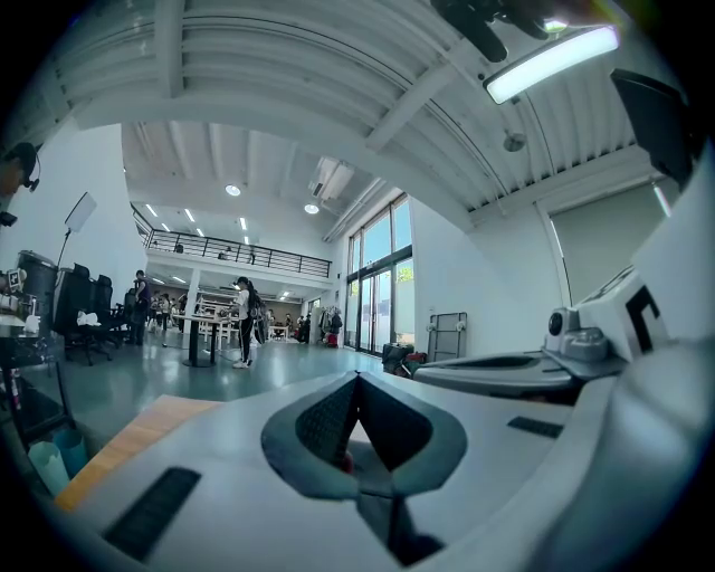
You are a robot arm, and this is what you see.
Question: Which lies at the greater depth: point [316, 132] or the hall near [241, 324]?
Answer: The hall near [241, 324]

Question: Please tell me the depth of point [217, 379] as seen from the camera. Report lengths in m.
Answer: 1.76 meters

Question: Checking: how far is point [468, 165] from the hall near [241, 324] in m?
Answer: 4.01 meters

